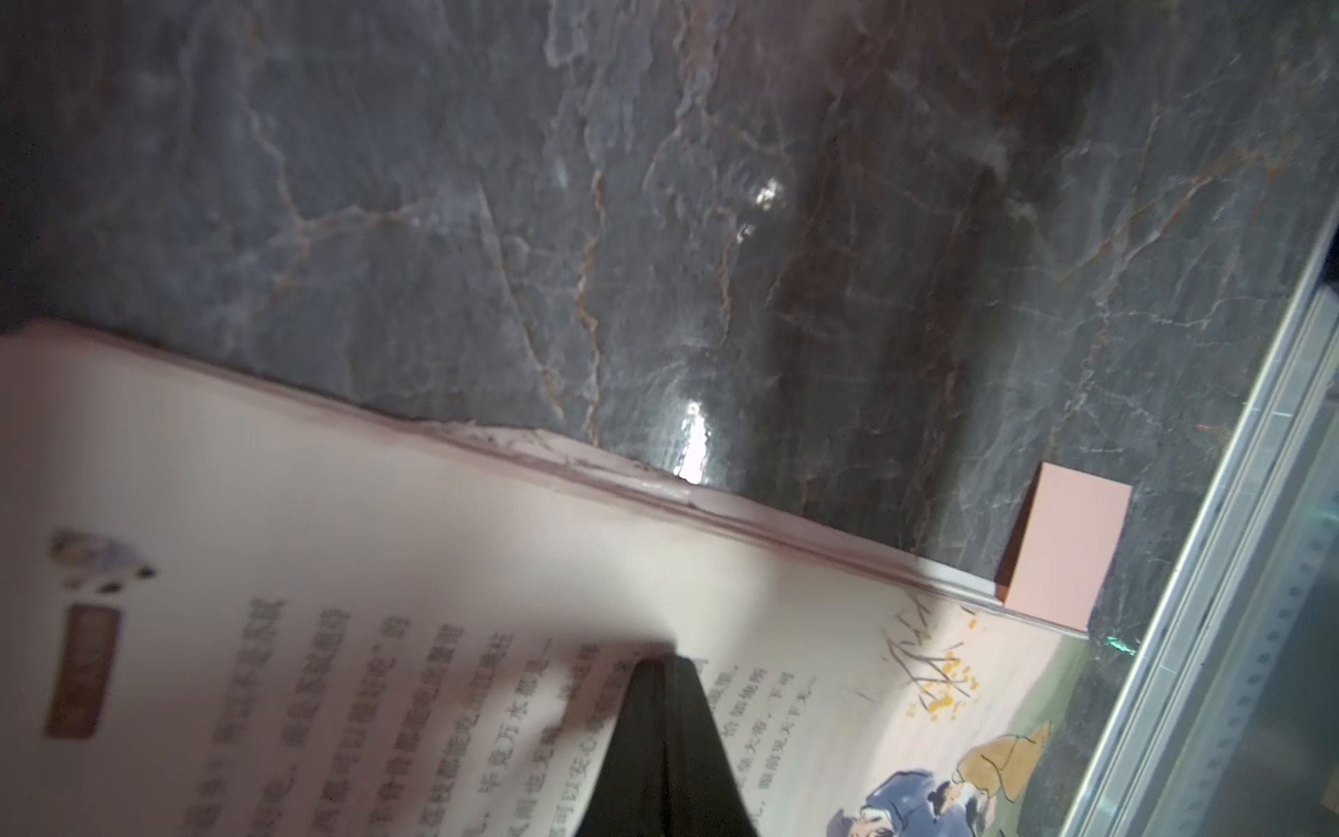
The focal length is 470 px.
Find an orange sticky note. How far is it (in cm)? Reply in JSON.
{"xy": [1076, 515], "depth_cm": 14.6}
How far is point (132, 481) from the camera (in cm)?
6.1
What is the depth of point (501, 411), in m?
0.078
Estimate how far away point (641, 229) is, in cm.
8.0
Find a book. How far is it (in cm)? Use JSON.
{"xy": [332, 612], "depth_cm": 7.3}
